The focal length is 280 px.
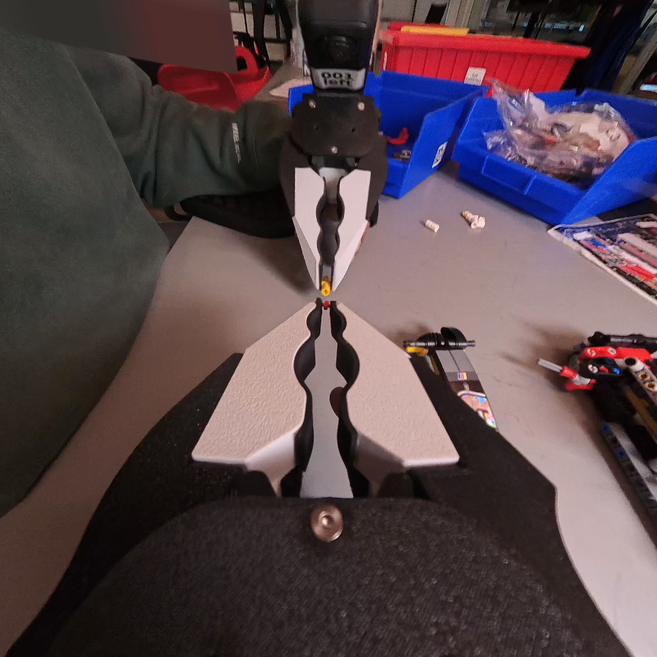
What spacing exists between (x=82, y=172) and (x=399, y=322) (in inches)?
10.66

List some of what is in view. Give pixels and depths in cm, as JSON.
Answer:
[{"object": "green sleeve", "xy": [178, 142], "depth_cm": 29.9}, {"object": "booklet", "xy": [618, 249], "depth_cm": 34.0}, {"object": "table", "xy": [444, 284], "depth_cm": 28.3}, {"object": "yellow connector", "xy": [325, 287], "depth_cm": 23.6}]

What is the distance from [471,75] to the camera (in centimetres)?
61.3

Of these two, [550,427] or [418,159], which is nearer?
[550,427]

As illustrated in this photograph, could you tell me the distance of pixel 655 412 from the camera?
0.174 meters

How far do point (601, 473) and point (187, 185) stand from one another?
44.6 centimetres

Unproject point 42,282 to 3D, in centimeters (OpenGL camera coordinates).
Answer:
(-17.5, 2.8, -16.8)

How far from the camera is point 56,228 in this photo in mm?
180

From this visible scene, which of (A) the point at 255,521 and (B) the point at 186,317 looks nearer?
(A) the point at 255,521

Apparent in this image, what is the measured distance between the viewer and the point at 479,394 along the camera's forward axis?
0.174 metres

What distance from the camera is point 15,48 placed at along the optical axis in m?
0.168

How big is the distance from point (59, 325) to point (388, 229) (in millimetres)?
327

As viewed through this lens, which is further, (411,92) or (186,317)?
(411,92)

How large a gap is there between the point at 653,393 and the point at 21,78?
43.5 centimetres

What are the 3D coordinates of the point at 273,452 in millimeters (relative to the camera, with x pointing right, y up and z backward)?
(-13, -30, -66)

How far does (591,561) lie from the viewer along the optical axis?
0.142 meters

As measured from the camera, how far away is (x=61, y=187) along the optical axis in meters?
0.186

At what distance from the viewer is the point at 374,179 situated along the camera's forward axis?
231 mm
